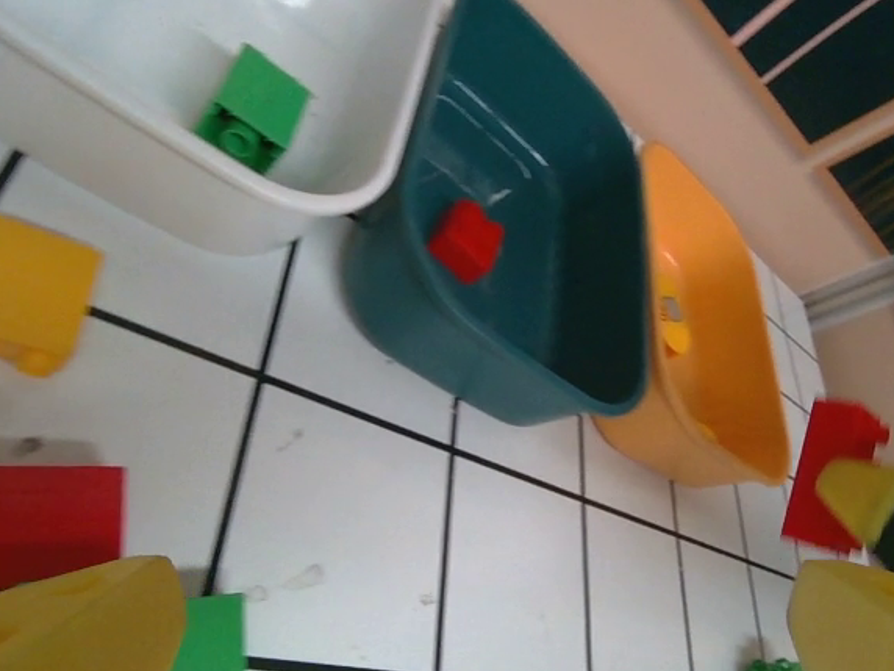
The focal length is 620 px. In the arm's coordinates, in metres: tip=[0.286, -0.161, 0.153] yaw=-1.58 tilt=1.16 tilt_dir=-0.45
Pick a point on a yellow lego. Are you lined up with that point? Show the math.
Yellow lego: at (36, 272)
Where the gripper would land if it went straight down: (146, 645)
Error right in the image ~ -0.063 m
Error up in the image ~ 0.097 m
Image right, in the arm's axes = (cos(yaw), sin(yaw)) = (cos(-1.58), sin(-1.58)) = (-0.009, -1.000)
Image up, in the arm's axes = (-sin(yaw), cos(yaw)) = (1.000, -0.009)
Move = error right * image right + error up * image up = -0.063 * (-0.009, -1.000) + 0.097 * (1.000, -0.009) = (0.098, 0.062) m
Goal = tip + move = (0.286, -0.161) + (0.098, 0.062) = (0.384, -0.099) m
Distance to move = sqrt(0.098**2 + 0.062**2) = 0.116 m
Lined up (within 0.02 m)? 0.116 >= 0.02, so no
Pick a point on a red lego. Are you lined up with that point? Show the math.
Red lego: at (468, 241)
Where the gripper would land if it went straight down: (146, 645)
Error right in the image ~ 0.101 m
Error up in the image ~ 0.200 m
Image right, in the arm's axes = (cos(yaw), sin(yaw)) = (cos(-1.58), sin(-1.58)) = (-0.009, -1.000)
Image up, in the arm's axes = (-sin(yaw), cos(yaw)) = (1.000, -0.009)
Move = error right * image right + error up * image up = 0.101 * (-0.009, -1.000) + 0.200 * (1.000, -0.009) = (0.199, -0.103) m
Goal = tip + move = (0.286, -0.161) + (0.199, -0.103) = (0.485, -0.264) m
Distance to move = sqrt(0.199**2 + (-0.103)**2) = 0.224 m
Lined up (within 0.02 m)? 0.224 >= 0.02, so no
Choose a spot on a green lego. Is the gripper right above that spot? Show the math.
Green lego: at (252, 118)
Where the gripper would land if it went straight down: (146, 645)
Error right in the image ~ -0.021 m (measured parallel to the ground, though from here the point appears right of the landing spot)
Error up in the image ~ 0.184 m
Image right, in the arm's axes = (cos(yaw), sin(yaw)) = (cos(-1.58), sin(-1.58)) = (-0.009, -1.000)
Image up, in the arm's axes = (-sin(yaw), cos(yaw)) = (1.000, -0.009)
Move = error right * image right + error up * image up = -0.021 * (-0.009, -1.000) + 0.184 * (1.000, -0.009) = (0.184, 0.019) m
Goal = tip + move = (0.286, -0.161) + (0.184, 0.019) = (0.470, -0.142) m
Distance to move = sqrt(0.184**2 + 0.019**2) = 0.185 m
Lined up (within 0.02 m)? 0.185 >= 0.02, so no
